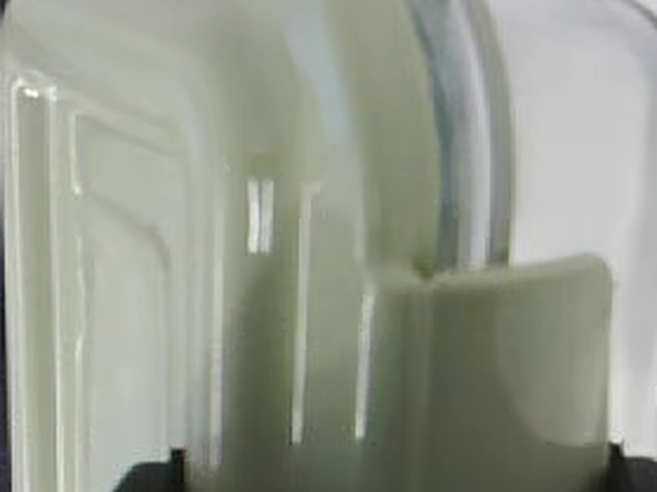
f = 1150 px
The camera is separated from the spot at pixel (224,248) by 9.9 centimetres.
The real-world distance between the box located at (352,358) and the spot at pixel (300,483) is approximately 1.2 centimetres.
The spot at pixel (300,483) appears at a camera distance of 9.6 centimetres.
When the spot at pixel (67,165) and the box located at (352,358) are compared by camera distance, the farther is the spot at pixel (67,165).
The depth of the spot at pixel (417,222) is 9.2 centimetres.
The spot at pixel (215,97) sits 10.0 centimetres from the camera.
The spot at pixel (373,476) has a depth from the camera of 9.2 centimetres.
